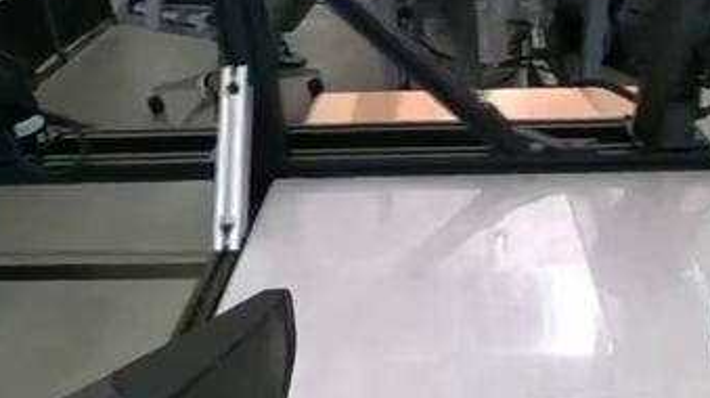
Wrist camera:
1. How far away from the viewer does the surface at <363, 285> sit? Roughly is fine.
Around 48 centimetres.
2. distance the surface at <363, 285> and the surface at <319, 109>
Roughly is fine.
Approximately 33 centimetres.
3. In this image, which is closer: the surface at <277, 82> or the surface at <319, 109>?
The surface at <277, 82> is nearer the lens.
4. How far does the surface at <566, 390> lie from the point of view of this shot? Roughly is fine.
Looks like 38 centimetres.
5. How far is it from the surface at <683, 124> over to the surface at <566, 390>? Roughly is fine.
Estimated: 30 centimetres.
